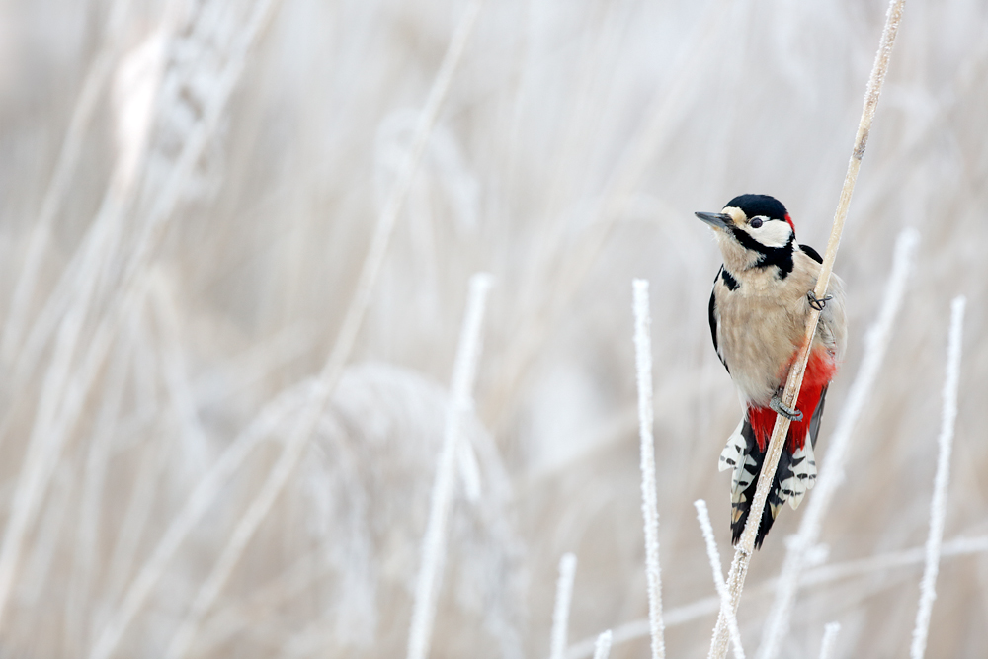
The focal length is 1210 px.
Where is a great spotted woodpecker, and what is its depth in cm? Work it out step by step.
Pixel: (771, 346)
Opposite edges: (759, 544), (765, 195)
Apparent size = √((765 − 759)² + (544 − 195)²) = 349 px
Real size ≈ 21.0 cm
Distance = focal length × real size ÷ apparent size = 1210 × 21.0 ÷ 349 = 72.8 cm
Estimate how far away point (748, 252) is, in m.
0.754
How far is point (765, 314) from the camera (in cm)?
72.9
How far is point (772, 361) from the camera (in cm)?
72.3
